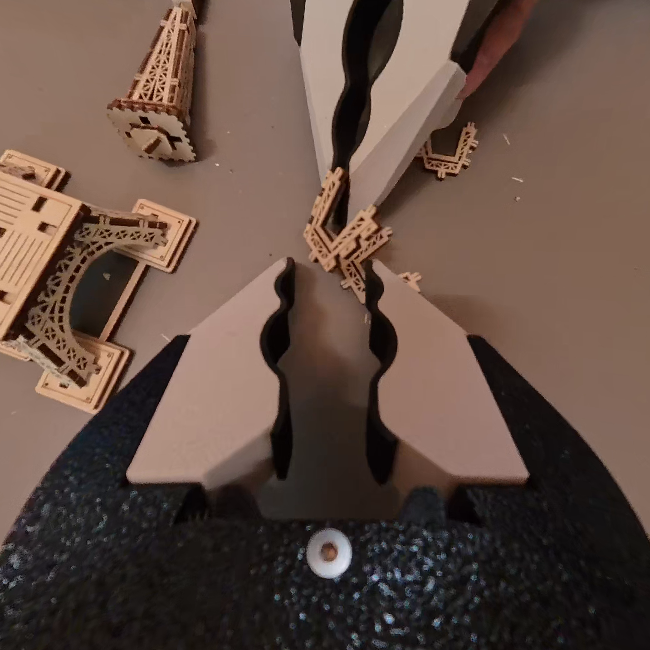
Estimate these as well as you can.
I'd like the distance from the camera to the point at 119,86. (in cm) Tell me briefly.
Close to 16.0 cm.
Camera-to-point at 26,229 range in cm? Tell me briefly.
I'd estimate 11.1 cm.
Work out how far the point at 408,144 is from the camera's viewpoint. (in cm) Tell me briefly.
Around 11.9 cm.
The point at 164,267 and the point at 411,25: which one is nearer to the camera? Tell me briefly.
Pretty sure it's the point at 411,25.
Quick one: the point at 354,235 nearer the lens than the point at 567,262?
Yes
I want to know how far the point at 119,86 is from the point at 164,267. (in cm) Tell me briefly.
That's roughly 9.2 cm.
